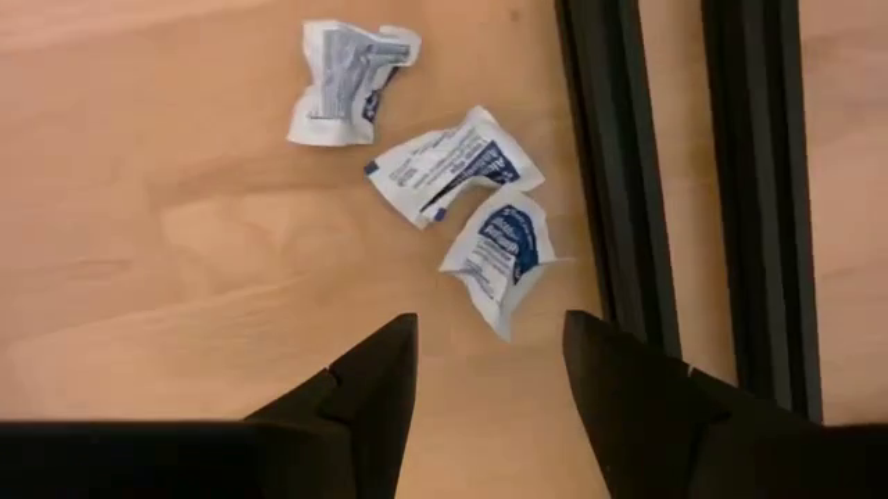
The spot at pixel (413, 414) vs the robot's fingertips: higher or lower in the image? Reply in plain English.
The spot at pixel (413, 414) is lower in the image.
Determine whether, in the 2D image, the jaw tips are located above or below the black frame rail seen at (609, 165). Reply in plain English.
The jaw tips appear below the black frame rail seen at (609, 165) in the 2D image.
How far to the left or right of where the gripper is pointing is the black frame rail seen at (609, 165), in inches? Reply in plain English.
Lining my fingers up with the black frame rail seen at (609, 165) takes a sideways move of 2.0 inches right.
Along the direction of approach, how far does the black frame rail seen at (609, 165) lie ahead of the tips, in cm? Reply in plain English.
In the gripper's forward direction, the gap from the tips to the black frame rail seen at (609, 165) measures 7.1 centimeters.
